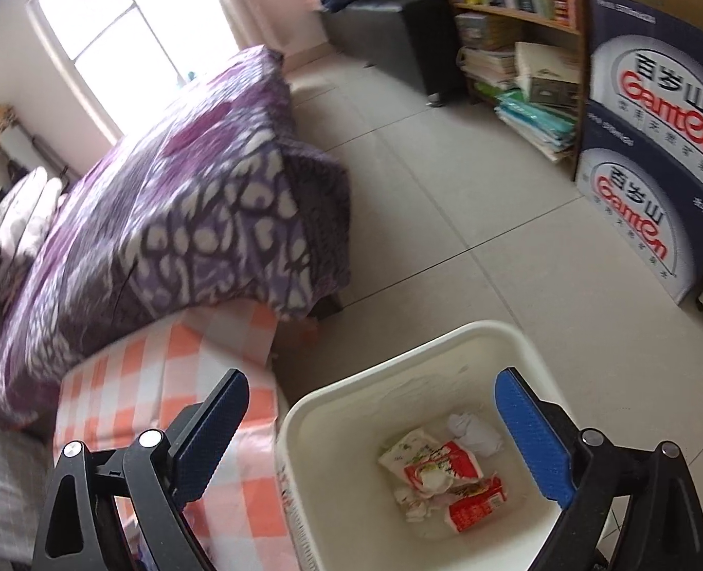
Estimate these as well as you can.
- is pixel (329, 103) more distant from the lens than pixel (527, 60)
- yes
- What's the depth of pixel (489, 268) in this frame? Roughly is fine. Reply in plain English.
- Depth: 56 centimeters.
- Out of pixel (458, 24) and pixel (522, 489), which one is the farther away? Reply in plain English.
- Pixel (458, 24) is further away.
- I want to know how far pixel (359, 518) is from the camera. Roughly is fine. Reply in plain English.
- 28 centimeters, roughly.
